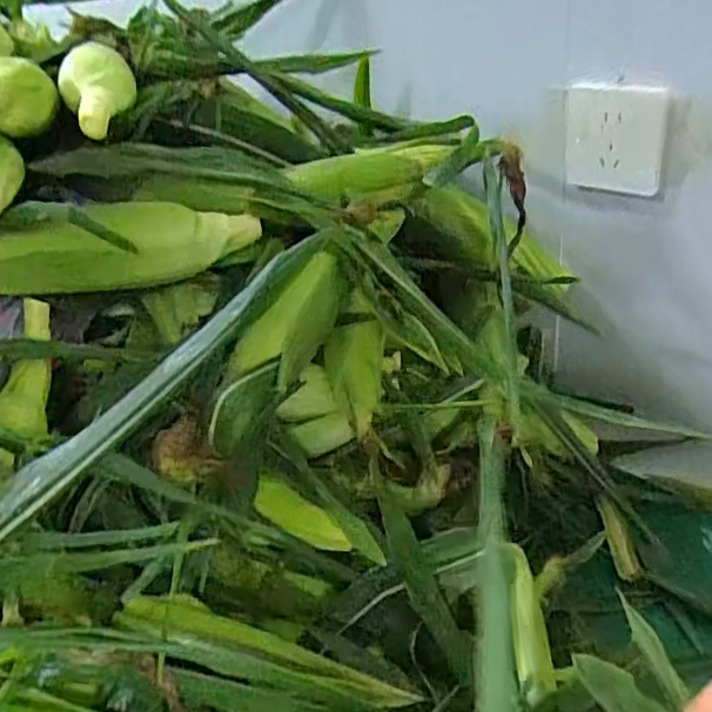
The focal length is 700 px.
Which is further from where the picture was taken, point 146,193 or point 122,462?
point 146,193

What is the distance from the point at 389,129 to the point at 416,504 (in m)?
0.34

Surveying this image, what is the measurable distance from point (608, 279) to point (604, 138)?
137 mm

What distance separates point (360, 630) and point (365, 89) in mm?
565

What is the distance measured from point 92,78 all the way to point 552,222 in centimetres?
44.6

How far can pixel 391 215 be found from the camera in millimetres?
642

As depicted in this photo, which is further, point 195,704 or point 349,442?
point 349,442

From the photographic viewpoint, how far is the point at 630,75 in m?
0.60

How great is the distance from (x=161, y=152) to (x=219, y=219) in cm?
8.0

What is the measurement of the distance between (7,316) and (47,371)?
0.172 ft

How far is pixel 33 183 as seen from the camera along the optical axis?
606 millimetres

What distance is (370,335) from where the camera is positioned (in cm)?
60.9

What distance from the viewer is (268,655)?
0.45 meters

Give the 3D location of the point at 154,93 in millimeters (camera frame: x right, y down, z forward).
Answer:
(-192, -250, 664)

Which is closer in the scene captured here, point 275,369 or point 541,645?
point 541,645

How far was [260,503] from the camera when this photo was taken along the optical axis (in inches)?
19.26

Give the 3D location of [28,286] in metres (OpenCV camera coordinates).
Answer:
(-0.239, -0.051, 0.509)

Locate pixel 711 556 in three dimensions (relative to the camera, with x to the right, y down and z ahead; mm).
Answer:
(317, 178, 620)

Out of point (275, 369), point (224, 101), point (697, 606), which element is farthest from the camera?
point (224, 101)

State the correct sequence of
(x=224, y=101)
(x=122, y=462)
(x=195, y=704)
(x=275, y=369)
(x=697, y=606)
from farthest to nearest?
1. (x=224, y=101)
2. (x=697, y=606)
3. (x=275, y=369)
4. (x=122, y=462)
5. (x=195, y=704)

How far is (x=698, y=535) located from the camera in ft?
2.10

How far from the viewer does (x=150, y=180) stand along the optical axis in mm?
583

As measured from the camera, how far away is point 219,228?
0.59 m
